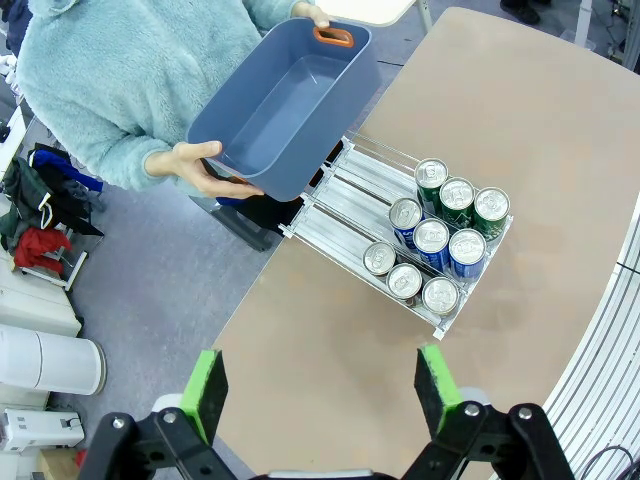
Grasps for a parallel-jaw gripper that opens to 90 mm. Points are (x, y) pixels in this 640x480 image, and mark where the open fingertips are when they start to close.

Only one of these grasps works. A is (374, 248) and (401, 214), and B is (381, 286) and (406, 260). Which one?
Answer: B

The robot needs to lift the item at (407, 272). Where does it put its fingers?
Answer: [[379, 289], [408, 258]]

